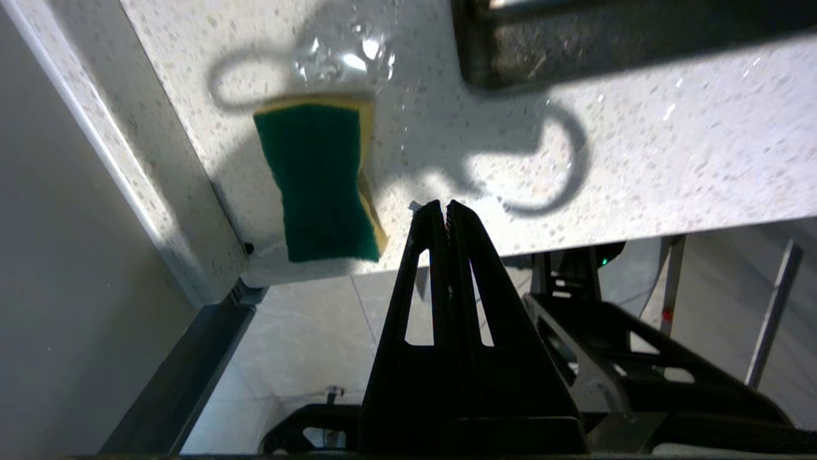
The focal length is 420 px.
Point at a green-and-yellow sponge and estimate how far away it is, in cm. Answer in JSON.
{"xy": [323, 179], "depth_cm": 22.6}
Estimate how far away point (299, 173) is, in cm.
22.5
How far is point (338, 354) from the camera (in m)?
1.75
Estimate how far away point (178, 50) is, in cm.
22.1
